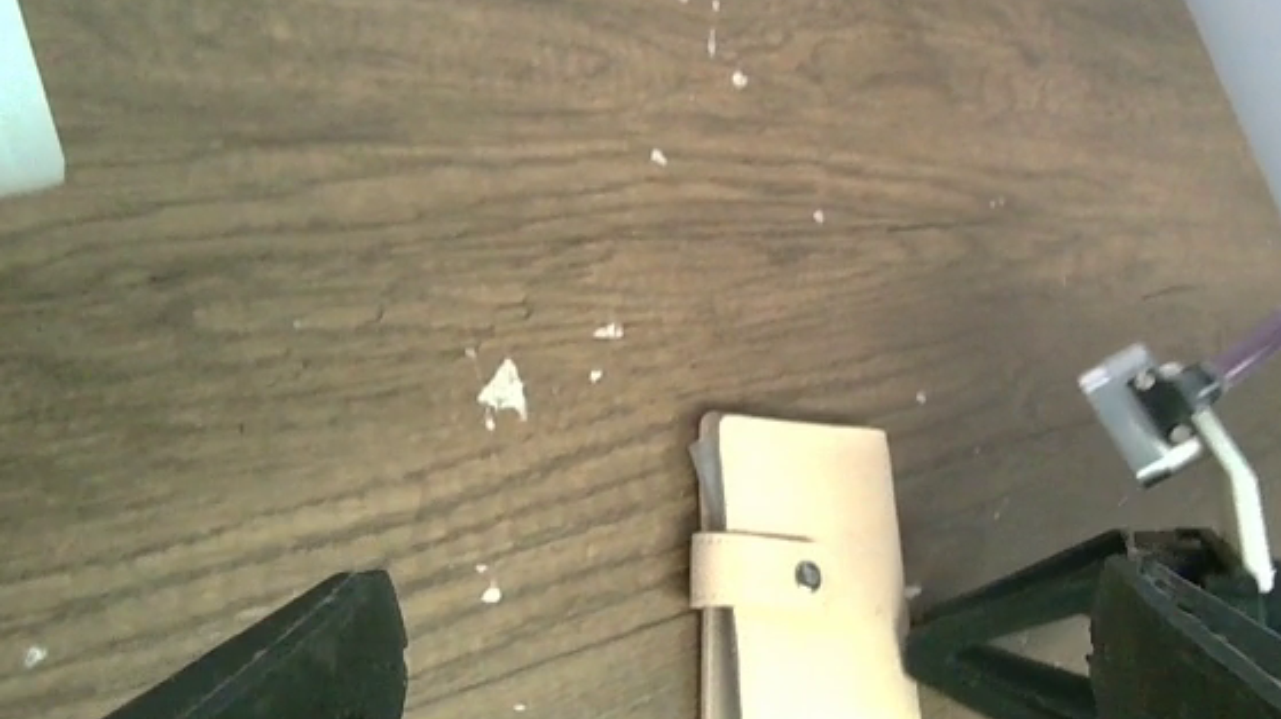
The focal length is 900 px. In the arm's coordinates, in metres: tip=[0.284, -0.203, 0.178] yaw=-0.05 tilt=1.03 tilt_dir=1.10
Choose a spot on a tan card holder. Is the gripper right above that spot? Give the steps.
Tan card holder: at (796, 548)
Spot straight below the gripper: (362, 688)
Offset right in the image ≈ 0.119 m
Offset up in the image ≈ 0.043 m
Image right, in the arm's axes = (cos(yaw), sin(yaw)) = (cos(-0.05), sin(-0.05)) = (0.999, -0.050)
Image up, in the arm's axes = (-sin(yaw), cos(yaw)) = (0.050, 0.999)
Move = offset right · image right + offset up · image up = 0.119 · (0.999, -0.050) + 0.043 · (0.050, 0.999) = (0.121, 0.037) m
New position = tip + move = (0.284, -0.203) + (0.121, 0.037) = (0.405, -0.166) m
Length of the move = √(0.121² + 0.037²) = 0.127 m
Lined up (within 0.02 m)? 0.127 ≥ 0.02, so no
